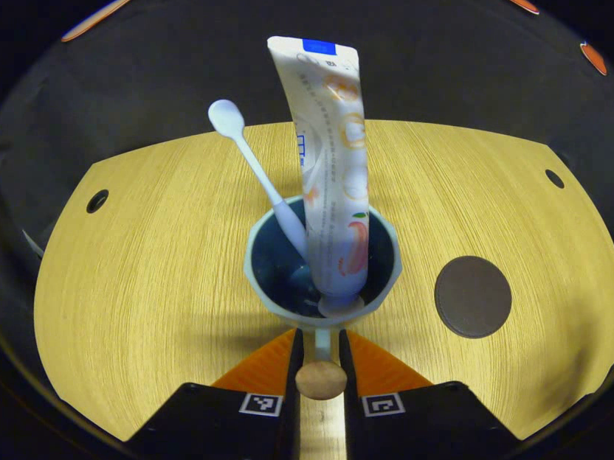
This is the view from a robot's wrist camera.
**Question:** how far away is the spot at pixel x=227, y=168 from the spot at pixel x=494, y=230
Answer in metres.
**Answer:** 0.370 m.

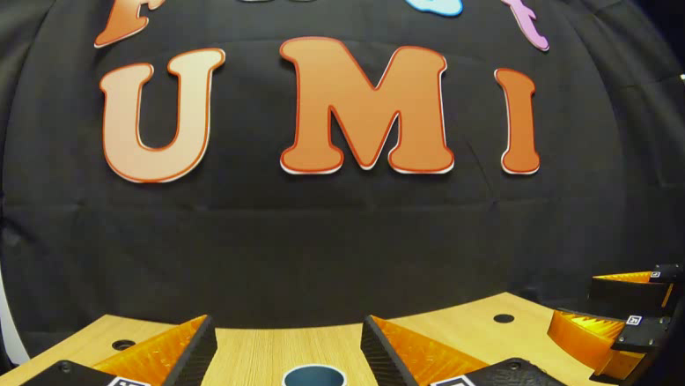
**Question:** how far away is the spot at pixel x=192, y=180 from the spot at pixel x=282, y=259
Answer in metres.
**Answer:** 0.245 m.

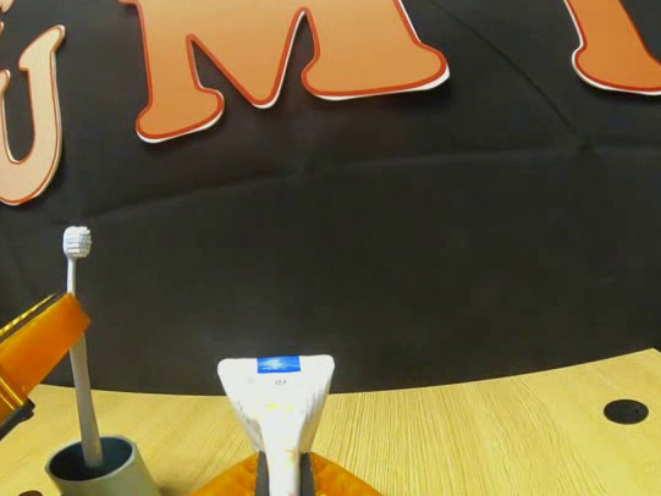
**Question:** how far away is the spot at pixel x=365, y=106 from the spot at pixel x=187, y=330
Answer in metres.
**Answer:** 0.367 m.

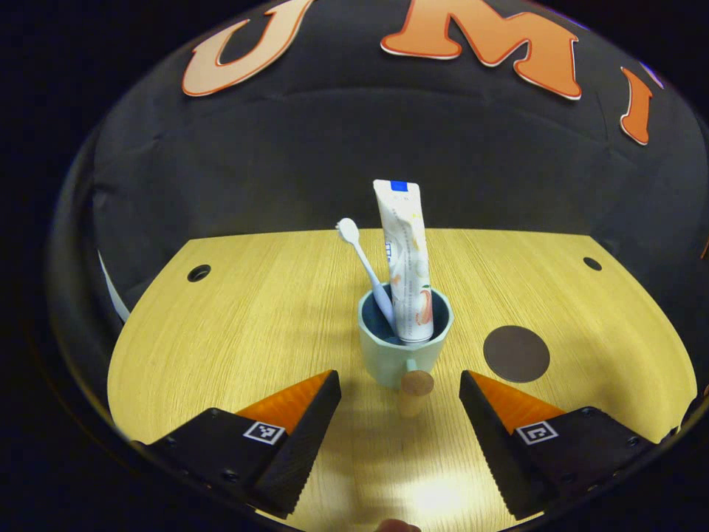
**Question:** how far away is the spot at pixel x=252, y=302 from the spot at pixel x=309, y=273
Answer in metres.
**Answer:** 0.110 m.

